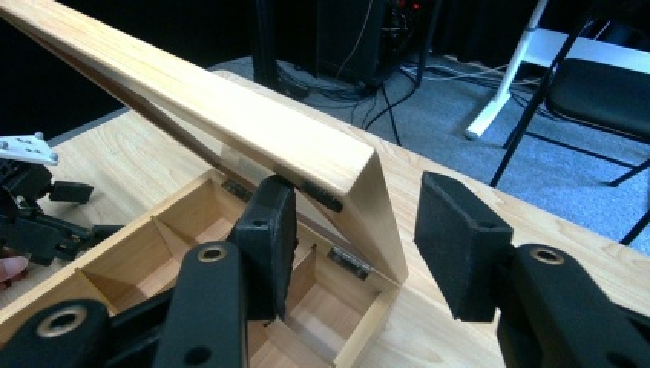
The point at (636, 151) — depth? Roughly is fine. The depth is 144 centimetres.
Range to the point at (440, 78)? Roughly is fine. Estimated at 183 centimetres.
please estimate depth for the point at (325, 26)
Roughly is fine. I'd say 152 centimetres.
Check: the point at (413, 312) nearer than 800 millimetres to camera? yes
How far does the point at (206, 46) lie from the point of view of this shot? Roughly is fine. Estimated at 159 centimetres.
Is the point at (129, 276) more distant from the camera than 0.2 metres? yes
